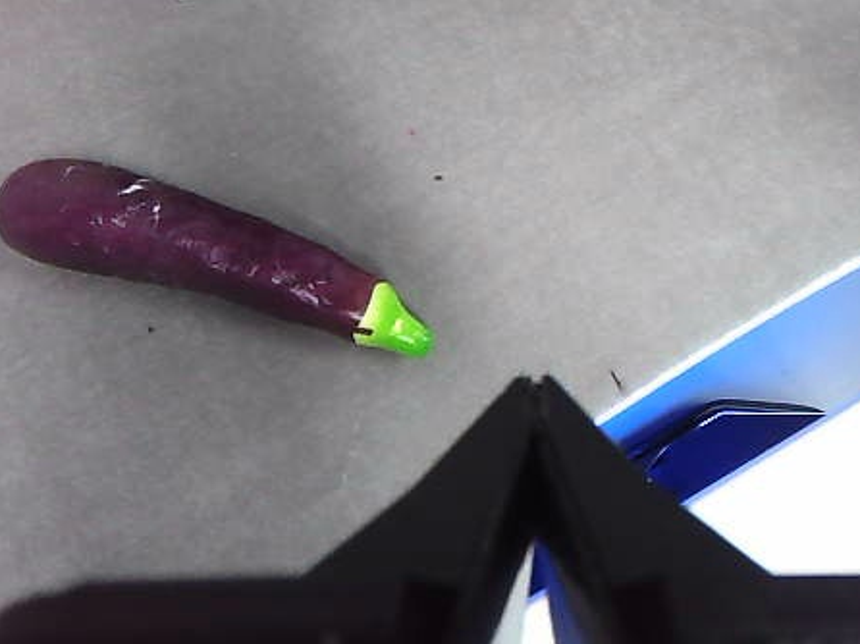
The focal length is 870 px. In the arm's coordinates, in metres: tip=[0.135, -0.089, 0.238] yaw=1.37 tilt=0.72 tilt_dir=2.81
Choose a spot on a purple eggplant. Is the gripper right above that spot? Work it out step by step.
Purple eggplant: pixel (193, 245)
Where the gripper would land: (473, 514)
Gap right in the picture ≈ -0.103 m
Gap up in the picture ≈ 0.091 m
Picture right, in the arm's axes = (cos(yaw), sin(yaw)) = (cos(1.37), sin(1.37)) = (0.199, 0.980)
Picture up, in the arm's axes = (-sin(yaw), cos(yaw)) = (-0.980, 0.199)
Move = gap right · picture right + gap up · picture up = -0.103 · (0.199, 0.980) + 0.091 · (-0.980, 0.199) = (-0.110, -0.083) m
Goal = tip + move = (0.135, -0.089) + (-0.110, -0.083) = (0.025, -0.172) m
Distance to move = √((-0.110)² + (-0.083)²) = 0.138 m
Lined up (within 0.02 m)? 0.138 ≥ 0.02, so no
